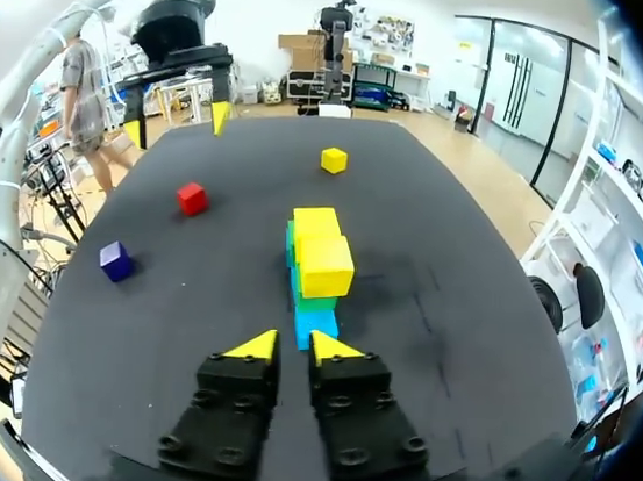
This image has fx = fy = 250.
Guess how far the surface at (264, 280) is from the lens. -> About 239 millimetres
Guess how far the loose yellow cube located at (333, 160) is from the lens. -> About 384 millimetres
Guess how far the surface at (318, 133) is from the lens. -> About 524 millimetres
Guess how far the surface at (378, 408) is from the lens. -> About 63 millimetres
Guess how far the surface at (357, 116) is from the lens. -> About 3144 millimetres
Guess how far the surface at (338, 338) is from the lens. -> About 202 millimetres
